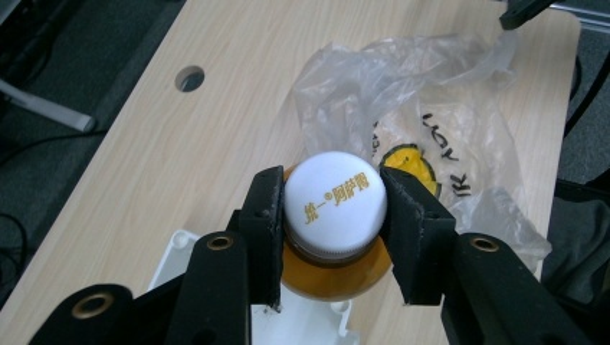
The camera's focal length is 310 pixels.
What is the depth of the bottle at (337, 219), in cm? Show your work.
Real size: about 4.9 cm
Edges: (335, 301), (339, 153)
Size in pixels = sqrt((339 - 335)^2 + (301 - 153)^2) = 148 px
Distance = focal length * real size / size in pixels = 310 * 4.9 / 148 = 10.3 cm
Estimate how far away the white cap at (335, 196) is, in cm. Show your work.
Real size: about 3.2 cm
Edges: (335, 153), (335, 259)
Size in pixels = 259 - 153 = 106 px
Distance = focal length * real size / size in pixels = 310 * 3.2 / 106 = 9.4 cm
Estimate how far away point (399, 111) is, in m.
0.405
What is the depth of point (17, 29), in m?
1.553
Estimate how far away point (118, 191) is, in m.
0.440
